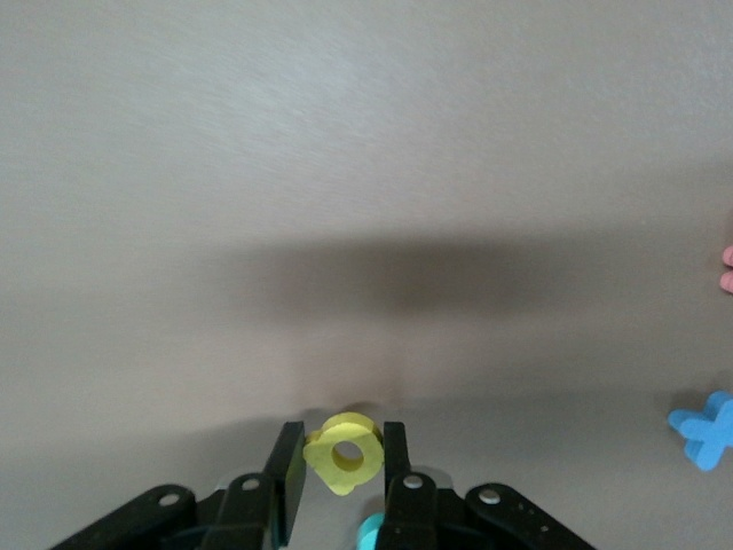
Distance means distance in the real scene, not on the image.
point [131, 417] to point [449, 480] dist: 124 mm
point [238, 24] camera distance: 141 mm
point [238, 24] distance from point [47, 378]: 146 mm
depth to point [301, 177]: 151 mm
point [47, 378] depth (from camera): 166 mm
point [583, 345] range from camera: 164 mm
depth at point [449, 480]: 168 mm
point [131, 417] camera depth: 170 mm
